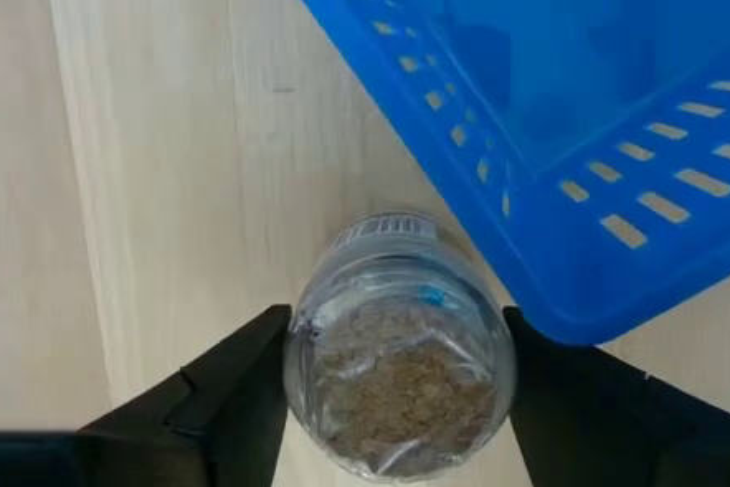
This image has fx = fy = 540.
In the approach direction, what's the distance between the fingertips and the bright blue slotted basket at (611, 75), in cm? The bright blue slotted basket at (611, 75) is 2.6 cm ahead.
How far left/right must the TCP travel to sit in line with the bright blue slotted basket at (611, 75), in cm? It's 4.9 cm to the right.
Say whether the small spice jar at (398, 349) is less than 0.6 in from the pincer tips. No
